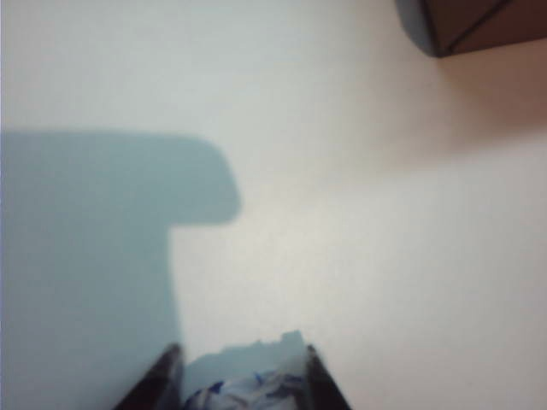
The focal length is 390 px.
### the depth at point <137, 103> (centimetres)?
11.0 cm

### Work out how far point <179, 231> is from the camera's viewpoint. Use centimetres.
11.0 cm

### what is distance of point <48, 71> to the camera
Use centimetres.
10.7 cm

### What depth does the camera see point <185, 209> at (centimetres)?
11.0 cm

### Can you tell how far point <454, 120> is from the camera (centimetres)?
12.6 cm

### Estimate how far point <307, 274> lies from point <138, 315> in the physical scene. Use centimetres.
4.9 cm

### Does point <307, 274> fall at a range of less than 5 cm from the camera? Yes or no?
no

